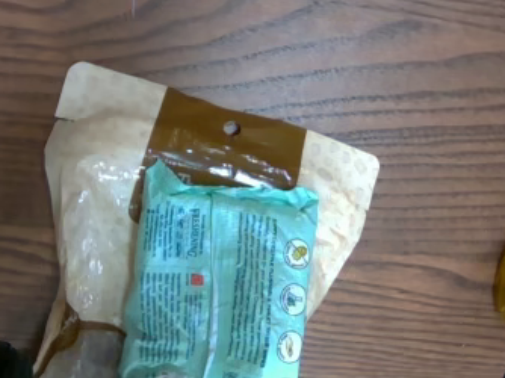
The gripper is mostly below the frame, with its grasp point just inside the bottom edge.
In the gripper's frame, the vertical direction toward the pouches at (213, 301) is down.
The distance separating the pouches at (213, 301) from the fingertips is 107 millimetres.
